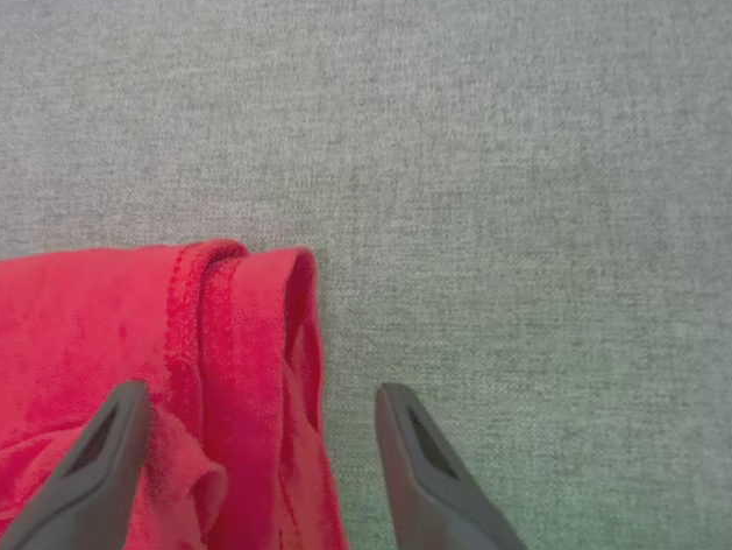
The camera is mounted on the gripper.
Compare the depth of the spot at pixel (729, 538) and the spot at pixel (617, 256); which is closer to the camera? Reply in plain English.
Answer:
Looks like the spot at pixel (729, 538).
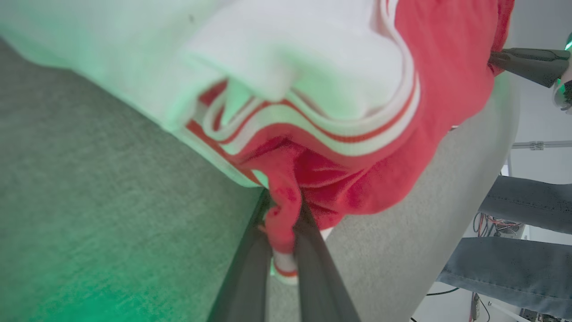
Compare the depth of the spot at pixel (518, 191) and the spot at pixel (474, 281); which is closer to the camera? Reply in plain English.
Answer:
Looks like the spot at pixel (474, 281).
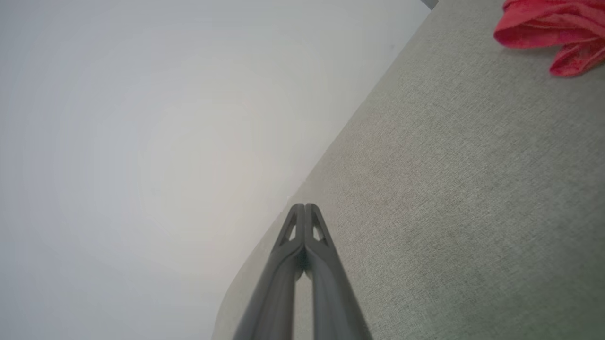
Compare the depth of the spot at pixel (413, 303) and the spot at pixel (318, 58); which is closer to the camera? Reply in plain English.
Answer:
Looks like the spot at pixel (413, 303).
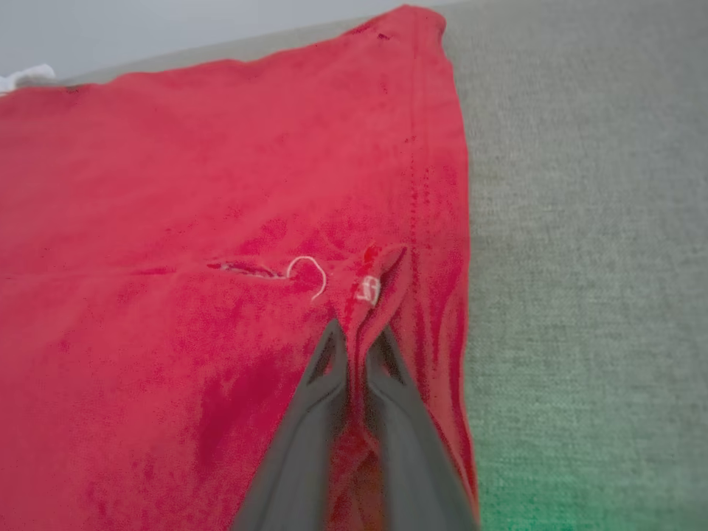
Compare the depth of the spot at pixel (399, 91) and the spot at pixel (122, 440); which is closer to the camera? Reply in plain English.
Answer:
Looks like the spot at pixel (122, 440).
